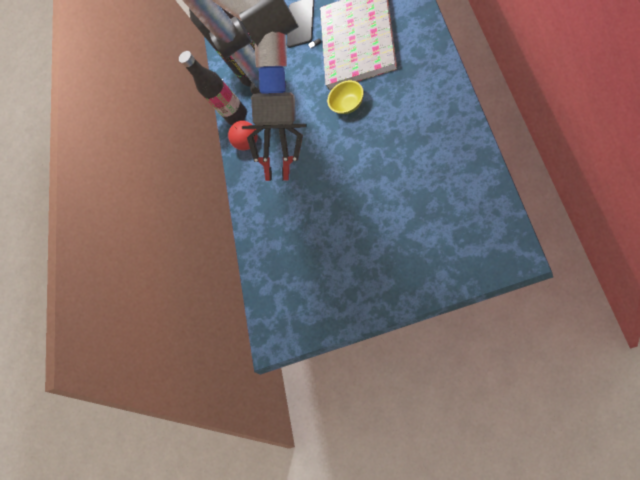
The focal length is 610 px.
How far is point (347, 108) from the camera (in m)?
1.409
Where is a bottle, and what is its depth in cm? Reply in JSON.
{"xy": [214, 90], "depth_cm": 141.6}
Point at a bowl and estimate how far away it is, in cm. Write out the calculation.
Pixel: (345, 97)
Edges: (328, 97), (362, 97)
Apparent size = 362 − 328 = 34 px
True size ≈ 7.8 cm
Distance = focal length × true size ÷ apparent size = 610 × 7.8 ÷ 34 = 139.9 cm
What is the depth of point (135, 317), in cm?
137.7
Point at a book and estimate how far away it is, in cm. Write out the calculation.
Pixel: (357, 40)
Edges: (323, 46), (392, 37)
Apparent size = √((392 − 323)² + (46 − 37)²) = 70 px
True size ≈ 17.1 cm
Distance = focal length × true size ÷ apparent size = 610 × 17.1 ÷ 70 = 149.0 cm
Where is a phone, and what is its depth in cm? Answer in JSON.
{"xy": [304, 21], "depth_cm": 156.7}
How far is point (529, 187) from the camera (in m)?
1.961
